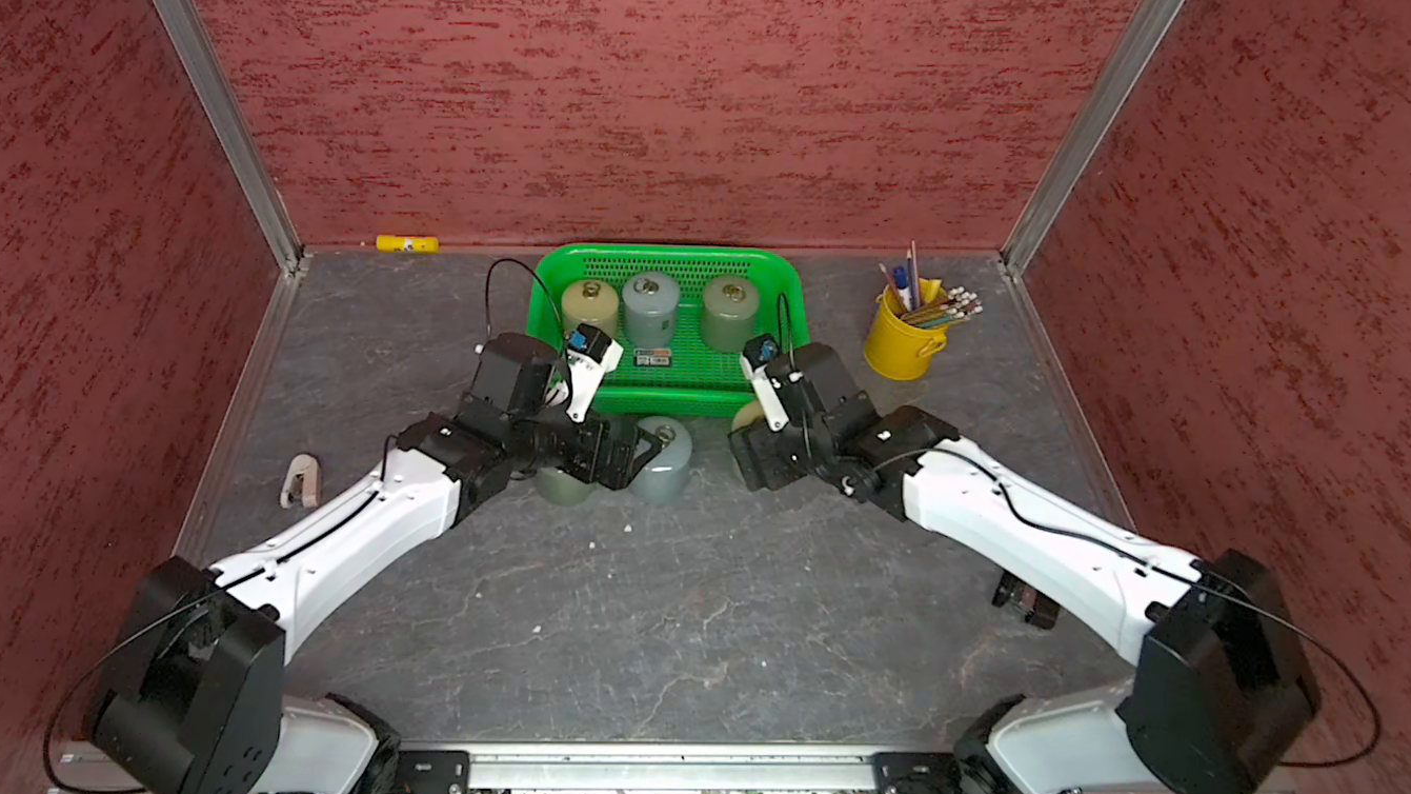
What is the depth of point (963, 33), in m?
0.98
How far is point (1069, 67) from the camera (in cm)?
102.0
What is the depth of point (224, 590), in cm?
44.8
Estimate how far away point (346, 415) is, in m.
1.04
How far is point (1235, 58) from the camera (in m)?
0.83
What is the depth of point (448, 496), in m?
0.58
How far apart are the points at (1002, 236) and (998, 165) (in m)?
0.16
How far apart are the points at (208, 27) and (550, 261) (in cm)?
52.7
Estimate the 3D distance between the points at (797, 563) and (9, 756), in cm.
81.4
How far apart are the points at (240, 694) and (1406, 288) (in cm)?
94.3
